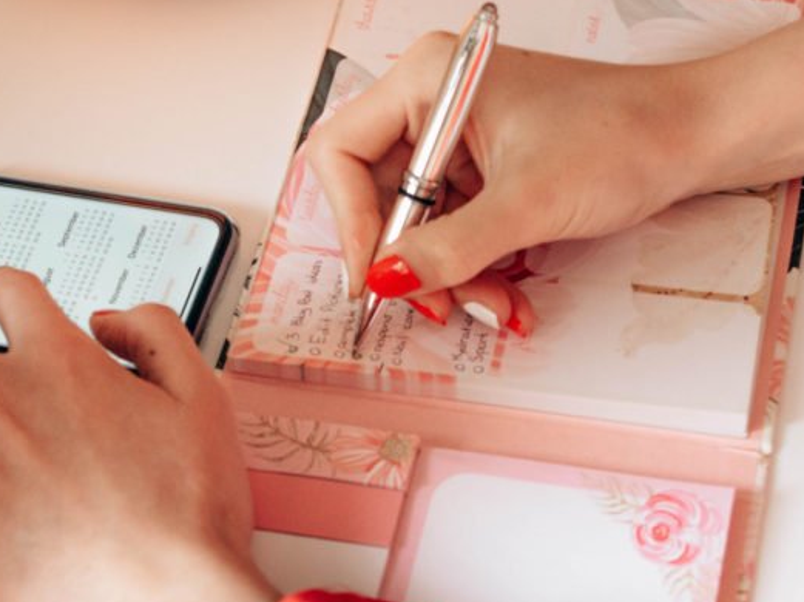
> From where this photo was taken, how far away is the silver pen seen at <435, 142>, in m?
The depth is 0.685 metres.
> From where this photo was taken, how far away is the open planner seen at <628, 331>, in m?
The depth is 0.690 metres.
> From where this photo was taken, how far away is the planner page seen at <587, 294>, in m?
The depth is 0.702 metres.
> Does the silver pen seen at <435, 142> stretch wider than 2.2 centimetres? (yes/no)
no
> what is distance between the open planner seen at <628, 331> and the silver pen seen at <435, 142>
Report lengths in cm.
Looks like 7.7 centimetres.
